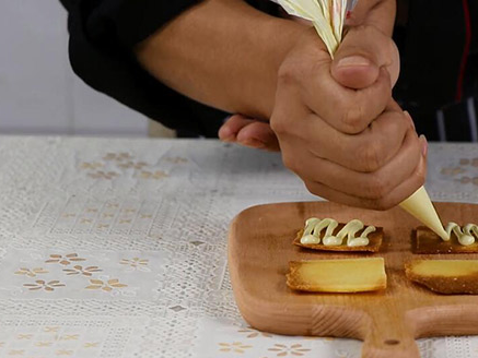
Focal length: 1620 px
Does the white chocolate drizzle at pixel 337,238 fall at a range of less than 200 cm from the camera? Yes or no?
Yes.

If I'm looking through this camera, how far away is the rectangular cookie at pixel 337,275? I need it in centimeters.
Looks like 113.3 cm.

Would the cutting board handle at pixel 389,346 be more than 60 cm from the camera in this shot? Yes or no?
Yes.

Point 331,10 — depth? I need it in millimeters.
The depth is 1151 mm.

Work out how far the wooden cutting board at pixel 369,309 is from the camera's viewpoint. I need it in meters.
I'd estimate 1.102 m.

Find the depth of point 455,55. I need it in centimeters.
Approximately 146.0 cm.

